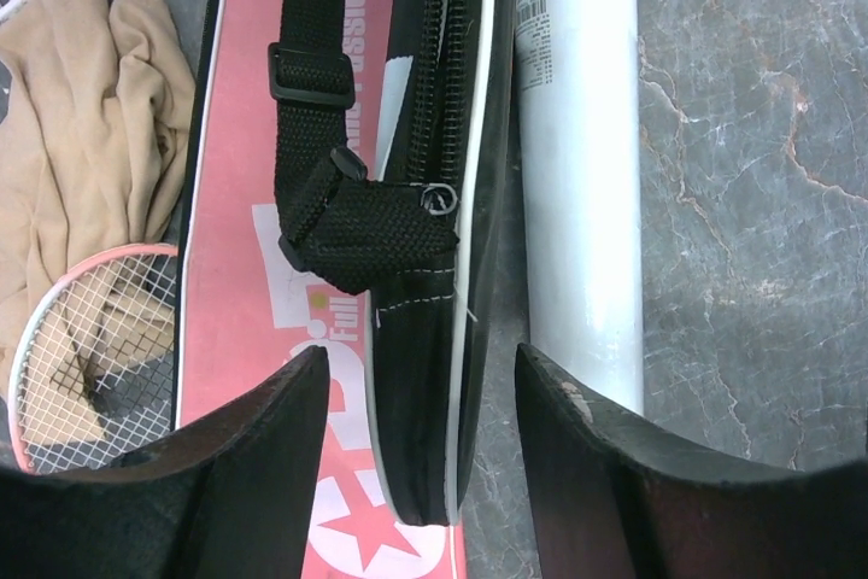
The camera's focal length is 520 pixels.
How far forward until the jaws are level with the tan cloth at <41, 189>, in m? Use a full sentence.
For the fingertips to be even with the tan cloth at <41, 189>, the arm must advance 0.185 m.
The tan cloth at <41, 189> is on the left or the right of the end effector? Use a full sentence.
In this image, the tan cloth at <41, 189> sits on the gripper's left.
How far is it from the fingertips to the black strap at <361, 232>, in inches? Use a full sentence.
From the fingertips, the distance to the black strap at <361, 232> comes to 2.0 in.
